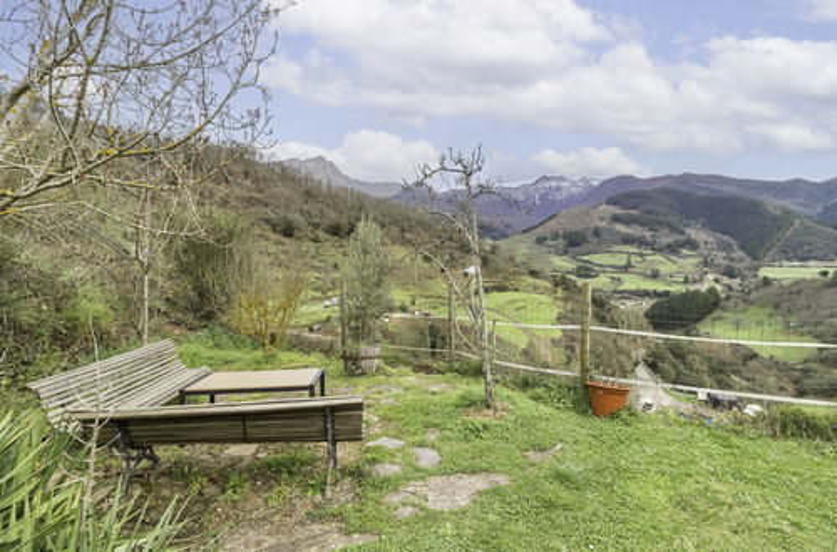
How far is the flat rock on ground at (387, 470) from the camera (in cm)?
391.5
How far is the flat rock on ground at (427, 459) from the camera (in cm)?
421.1
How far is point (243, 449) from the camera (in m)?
4.424
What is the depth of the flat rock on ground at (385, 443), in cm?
455.5
